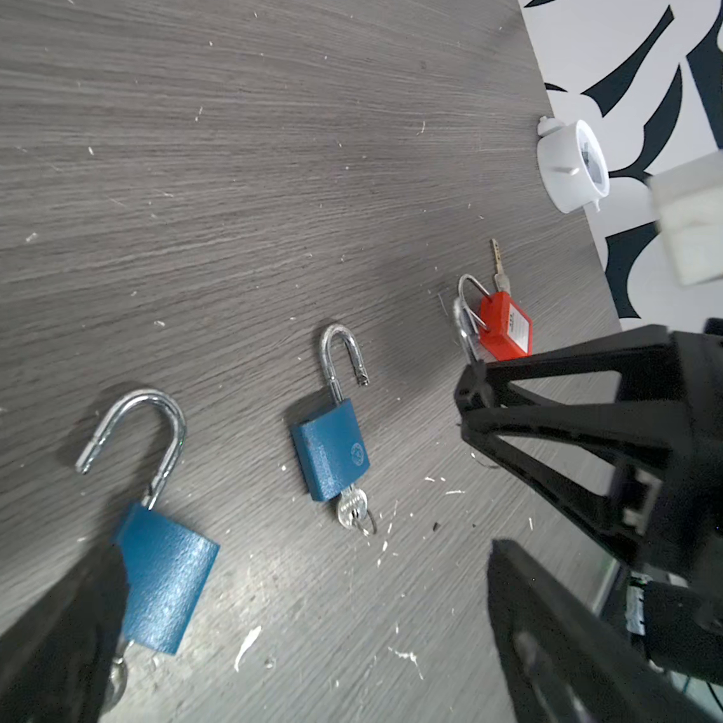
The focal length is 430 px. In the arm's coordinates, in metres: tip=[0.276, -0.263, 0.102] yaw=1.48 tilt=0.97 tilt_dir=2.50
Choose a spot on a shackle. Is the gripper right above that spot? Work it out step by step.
Shackle: pixel (144, 396)
Going straight down, the gripper lands at: (171, 537)
Offset right in the image ≈ -0.012 m
Offset up in the image ≈ 0.046 m
Image right, in the arm's axes = (cos(yaw), sin(yaw)) = (cos(1.48), sin(1.48)) = (0.091, 0.996)
Image up, in the arm's axes = (-sin(yaw), cos(yaw)) = (-0.996, 0.091)
Move = offset right * image right + offset up * image up = -0.012 * (0.091, 0.996) + 0.046 * (-0.996, 0.091) = (-0.047, -0.008) m
New position = tip + move = (0.276, -0.263) + (-0.047, -0.008) = (0.229, -0.271) m
Length of the move = sqrt((-0.047)^2 + (-0.008)^2) = 0.048 m
Lined up (within 0.02 m)? 0.048 >= 0.02, so no
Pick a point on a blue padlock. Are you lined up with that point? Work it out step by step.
Blue padlock: pixel (331, 448)
Going straight down, the gripper lands at: (171, 537)
Offset right in the image ≈ 0.075 m
Offset up in the image ≈ 0.030 m
Image right, in the arm's axes = (cos(yaw), sin(yaw)) = (cos(1.48), sin(1.48)) = (0.091, 0.996)
Image up, in the arm's axes = (-sin(yaw), cos(yaw)) = (-0.996, 0.091)
Move = offset right * image right + offset up * image up = 0.075 * (0.091, 0.996) + 0.030 * (-0.996, 0.091) = (-0.023, 0.077) m
New position = tip + move = (0.276, -0.263) + (-0.023, 0.077) = (0.253, -0.186) m
Length of the move = sqrt((-0.023)^2 + 0.077^2) = 0.080 m
Lined up (within 0.02 m)? 0.080 >= 0.02, so no
